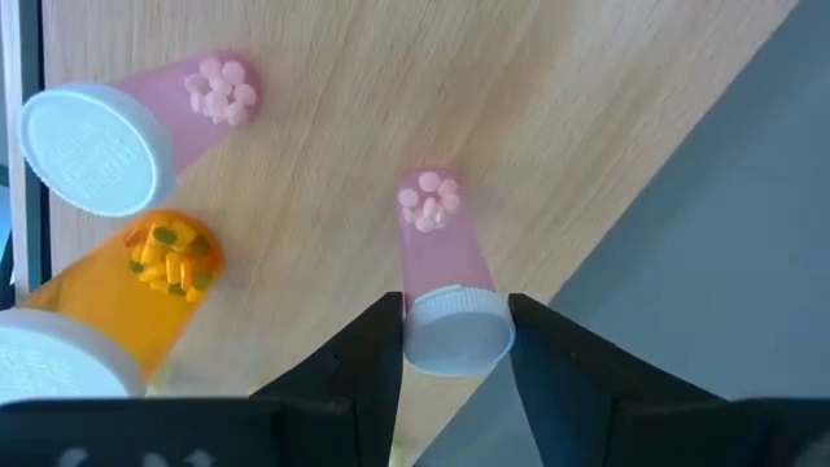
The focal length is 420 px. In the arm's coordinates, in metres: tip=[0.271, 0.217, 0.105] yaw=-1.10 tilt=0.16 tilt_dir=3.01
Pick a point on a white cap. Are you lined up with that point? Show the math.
White cap: pixel (458, 334)
Spot straight below the gripper: (457, 310)
Offset right in the image ≈ 0.000 m
Offset up in the image ≈ 0.004 m
Image right, in the arm's axes = (cos(yaw), sin(yaw)) = (cos(-1.10), sin(-1.10)) = (0.454, -0.891)
Image up, in the arm's axes = (-sin(yaw), cos(yaw)) = (0.891, 0.454)
Move = offset right × image right + offset up × image up = 0.000 × (0.454, -0.891) + 0.004 × (0.891, 0.454) = (0.004, 0.002) m
New position = tip + move = (0.271, 0.217) + (0.004, 0.002) = (0.275, 0.219) m
Distance to move = √(0.004² + 0.002²) = 0.004 m
Lined up (within 0.02 m)? 0.004 < 0.02, so yes
